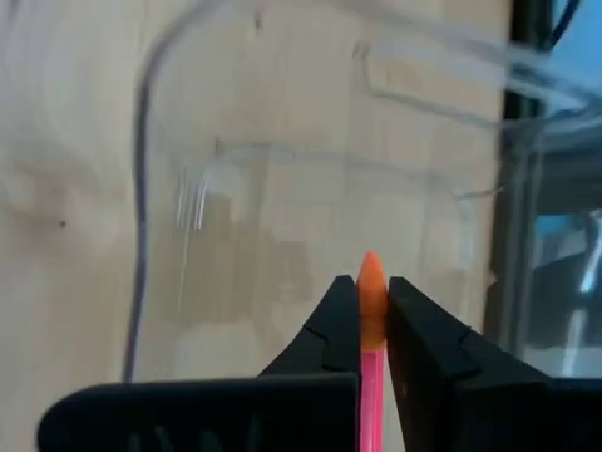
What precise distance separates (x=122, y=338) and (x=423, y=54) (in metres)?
0.201

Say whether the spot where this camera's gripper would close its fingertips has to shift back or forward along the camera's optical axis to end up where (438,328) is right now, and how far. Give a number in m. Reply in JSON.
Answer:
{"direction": "back", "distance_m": 0.035}

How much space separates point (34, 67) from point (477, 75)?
213 millimetres

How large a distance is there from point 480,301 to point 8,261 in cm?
22.8

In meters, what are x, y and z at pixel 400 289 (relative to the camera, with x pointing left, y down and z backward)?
(-0.024, 0.015, -0.094)

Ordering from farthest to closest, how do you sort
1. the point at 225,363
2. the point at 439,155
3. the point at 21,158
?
the point at 439,155 → the point at 225,363 → the point at 21,158

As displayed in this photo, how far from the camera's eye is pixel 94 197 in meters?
0.173

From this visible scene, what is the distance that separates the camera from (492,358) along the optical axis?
2.42 inches

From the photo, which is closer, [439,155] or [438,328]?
[438,328]

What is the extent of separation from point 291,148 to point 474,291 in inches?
5.20

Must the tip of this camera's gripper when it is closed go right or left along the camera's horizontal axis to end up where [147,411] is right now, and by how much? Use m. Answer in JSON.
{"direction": "left", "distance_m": 0.033}

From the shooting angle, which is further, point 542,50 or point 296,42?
point 542,50

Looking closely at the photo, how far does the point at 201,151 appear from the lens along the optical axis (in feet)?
0.602

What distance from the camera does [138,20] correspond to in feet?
0.576

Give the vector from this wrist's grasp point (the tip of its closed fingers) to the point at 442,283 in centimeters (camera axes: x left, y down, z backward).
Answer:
(-5.9, 1.2, -11.1)

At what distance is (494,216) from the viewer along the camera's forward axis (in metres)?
0.229

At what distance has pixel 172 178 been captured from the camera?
7.11 inches

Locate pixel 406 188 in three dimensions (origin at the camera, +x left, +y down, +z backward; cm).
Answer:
(-5.6, -2.0, -21.2)

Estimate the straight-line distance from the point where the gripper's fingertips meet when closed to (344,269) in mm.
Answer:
95

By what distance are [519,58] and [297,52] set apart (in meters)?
0.138

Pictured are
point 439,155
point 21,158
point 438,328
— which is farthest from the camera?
point 439,155

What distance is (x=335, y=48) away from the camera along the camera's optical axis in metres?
0.199

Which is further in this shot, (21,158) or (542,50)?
(542,50)

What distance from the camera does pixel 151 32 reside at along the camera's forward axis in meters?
0.177

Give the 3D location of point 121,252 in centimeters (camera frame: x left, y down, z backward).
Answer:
(7.5, 1.1, -17.6)

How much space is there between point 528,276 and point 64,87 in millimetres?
257

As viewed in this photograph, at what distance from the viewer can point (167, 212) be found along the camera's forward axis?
0.180 m
